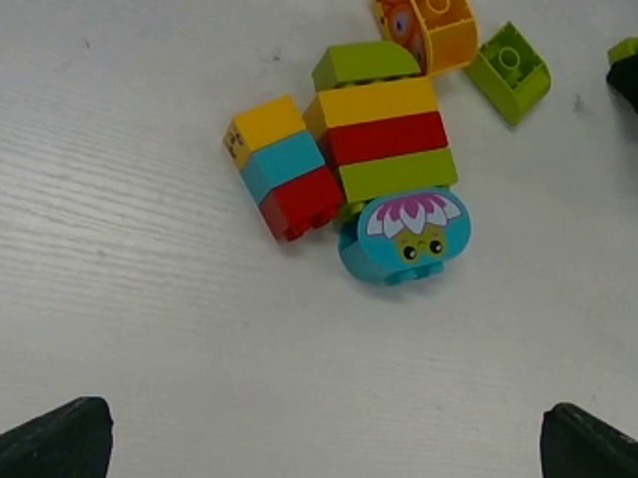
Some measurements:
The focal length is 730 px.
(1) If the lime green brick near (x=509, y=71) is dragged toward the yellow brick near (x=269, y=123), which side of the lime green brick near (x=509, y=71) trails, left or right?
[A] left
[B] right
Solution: B
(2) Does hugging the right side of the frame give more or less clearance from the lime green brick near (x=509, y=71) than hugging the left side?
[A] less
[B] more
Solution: A
